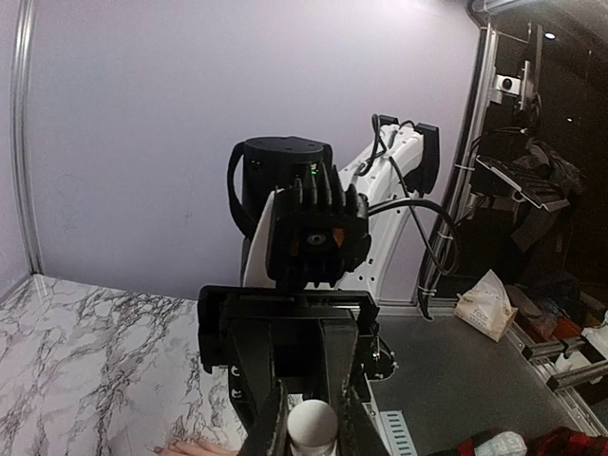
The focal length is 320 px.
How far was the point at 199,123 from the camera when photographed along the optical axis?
0.577 metres

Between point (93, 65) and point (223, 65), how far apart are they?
0.949ft

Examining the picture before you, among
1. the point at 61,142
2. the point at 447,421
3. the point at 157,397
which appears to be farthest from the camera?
the point at 61,142

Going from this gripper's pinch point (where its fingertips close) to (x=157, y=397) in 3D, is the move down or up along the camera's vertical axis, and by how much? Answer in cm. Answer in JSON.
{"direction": "down", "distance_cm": 19.5}

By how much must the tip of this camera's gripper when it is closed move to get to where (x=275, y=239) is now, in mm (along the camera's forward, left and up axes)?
(30, 14, 51)

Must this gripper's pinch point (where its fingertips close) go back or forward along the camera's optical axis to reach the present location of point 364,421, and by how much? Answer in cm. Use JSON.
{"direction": "back", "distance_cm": 2.2}

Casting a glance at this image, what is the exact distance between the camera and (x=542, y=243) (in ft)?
3.978

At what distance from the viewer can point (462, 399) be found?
1.602 ft

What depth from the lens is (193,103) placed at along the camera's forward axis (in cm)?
55.9

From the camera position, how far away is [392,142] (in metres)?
0.398

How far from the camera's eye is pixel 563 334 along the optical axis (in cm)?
105.3

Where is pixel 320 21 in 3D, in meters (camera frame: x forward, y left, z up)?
(0.519, -0.020, 0.405)

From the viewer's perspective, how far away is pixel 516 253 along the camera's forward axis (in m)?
1.222

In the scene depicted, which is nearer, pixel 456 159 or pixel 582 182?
pixel 456 159

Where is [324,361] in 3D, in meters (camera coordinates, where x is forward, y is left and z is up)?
(0.142, -0.007, -0.059)

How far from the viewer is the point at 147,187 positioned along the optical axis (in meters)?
0.614

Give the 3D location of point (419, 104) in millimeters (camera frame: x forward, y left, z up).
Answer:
(597, -225, 268)

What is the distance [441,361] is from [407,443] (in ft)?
0.741

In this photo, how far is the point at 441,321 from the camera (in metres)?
0.717

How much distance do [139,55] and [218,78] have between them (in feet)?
0.587

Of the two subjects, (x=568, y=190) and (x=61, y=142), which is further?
(x=568, y=190)

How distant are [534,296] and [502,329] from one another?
813 mm

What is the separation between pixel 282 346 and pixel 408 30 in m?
0.634

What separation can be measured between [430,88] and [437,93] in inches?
0.70

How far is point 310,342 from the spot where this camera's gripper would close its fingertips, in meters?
0.068

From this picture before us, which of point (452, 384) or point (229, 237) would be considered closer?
point (452, 384)

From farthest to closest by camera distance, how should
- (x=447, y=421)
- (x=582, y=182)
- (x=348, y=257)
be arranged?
(x=582, y=182), (x=447, y=421), (x=348, y=257)
